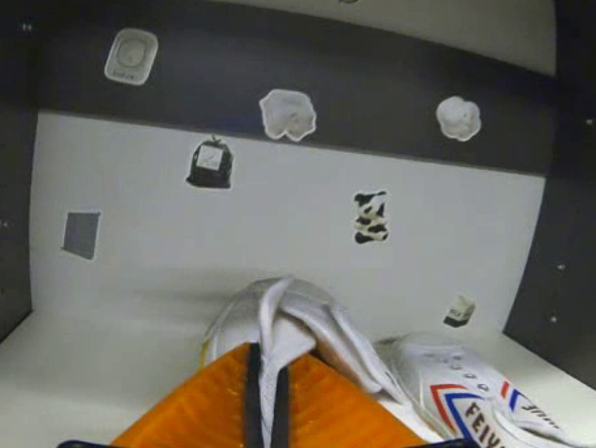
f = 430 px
**Question:** Tell me the distance between the white shelf near column 46, row 396 and the surface at column 218, row 255. Give it in inches. A rough figure will do.
**Answer:** The Euclidean distance from the white shelf near column 46, row 396 to the surface at column 218, row 255 measures 7 inches.

**Question:** Tell me the distance between the surface at column 553, row 148 and the surface at column 8, row 145. Give it in inches. A rough figure will do.
**Answer:** The Euclidean distance from the surface at column 553, row 148 to the surface at column 8, row 145 measures 18 inches.

**Question:** Tell me the distance between the surface at column 54, row 22 and the surface at column 582, row 65. Give it in inches. A rough figure will do.
**Answer:** The Euclidean distance from the surface at column 54, row 22 to the surface at column 582, row 65 measures 19 inches.

**Question:** Tell me the distance between the surface at column 461, row 290 and the surface at column 1, row 324. Give it in inches. A rough figure will do.
**Answer:** The Euclidean distance from the surface at column 461, row 290 to the surface at column 1, row 324 measures 15 inches.

**Question:** Looking at this photo, what's the depth of the white shelf near column 46, row 396, in inches? A rough figure will do.
**Answer:** The camera sees the white shelf near column 46, row 396 at a depth of 9 inches.

**Question:** 8 inches: is the surface at column 553, row 148 farther than that from the camera?
**Answer:** yes

**Question:** Quick one: depth of the surface at column 1, row 324, in inches? A rough figure will do.
**Answer:** From the viewpoint of this photo, the surface at column 1, row 324 is 10 inches away.

**Question:** The surface at column 8, row 145 — depth, in inches? A rough figure will do.
**Answer:** The surface at column 8, row 145 appears at a camera distance of 9 inches.

